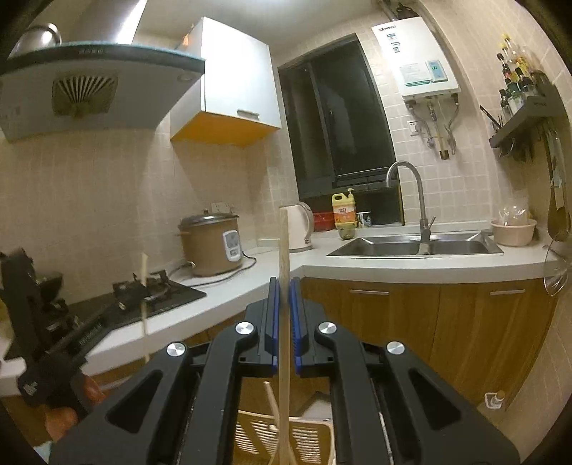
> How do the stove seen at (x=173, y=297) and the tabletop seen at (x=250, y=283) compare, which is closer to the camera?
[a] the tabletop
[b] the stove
b
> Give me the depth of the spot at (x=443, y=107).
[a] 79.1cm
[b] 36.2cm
a
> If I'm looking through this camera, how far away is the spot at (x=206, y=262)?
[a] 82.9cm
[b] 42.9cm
a
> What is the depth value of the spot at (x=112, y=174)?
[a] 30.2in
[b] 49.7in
a
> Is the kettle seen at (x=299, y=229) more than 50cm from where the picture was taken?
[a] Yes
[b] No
a
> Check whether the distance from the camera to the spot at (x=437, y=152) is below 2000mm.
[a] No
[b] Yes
b
